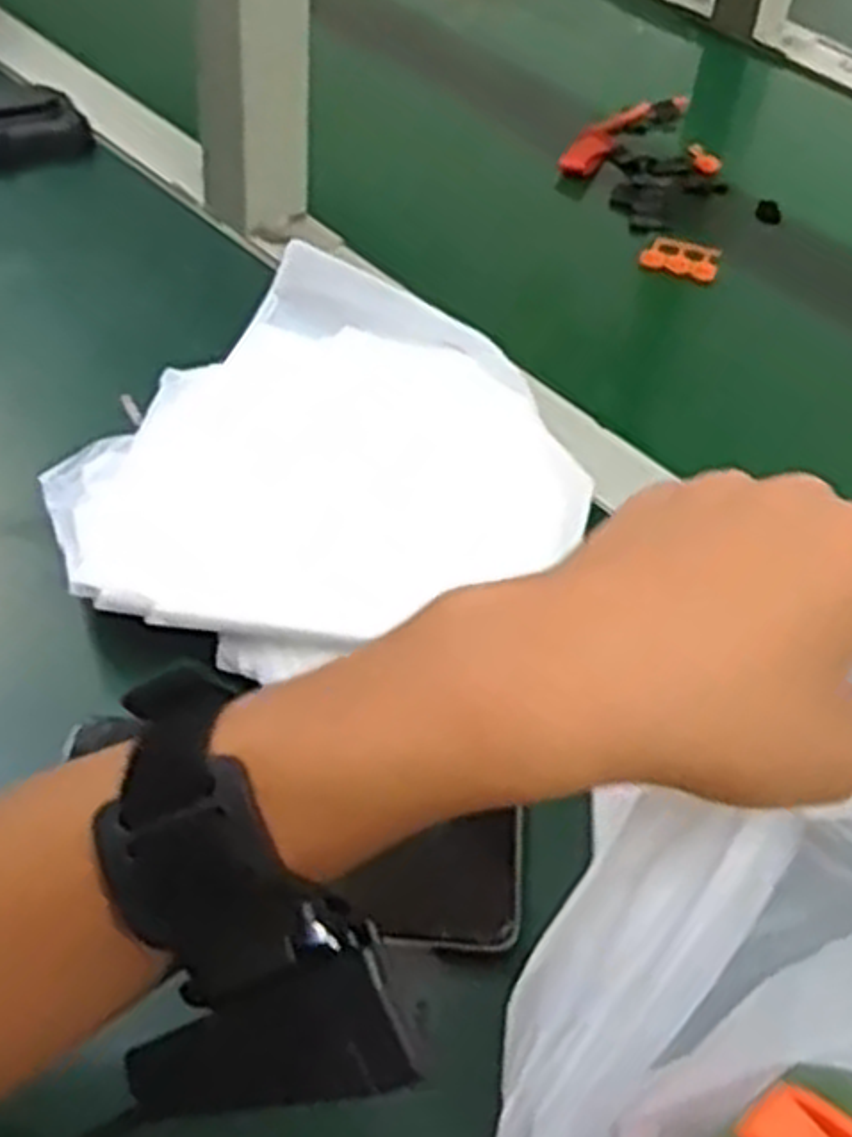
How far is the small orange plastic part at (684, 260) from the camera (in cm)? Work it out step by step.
Edge pixels: (640, 251), (718, 270)
Real span ~ 4.4 cm
Span in pixels = sqrt((718 - 640)**2 + (270 - 251)**2) = 80 px
Focal length ~ 1290 px
Distance = focal length * real span / span in pixels = 1290 * 4.4 / 80 = 71.0 cm
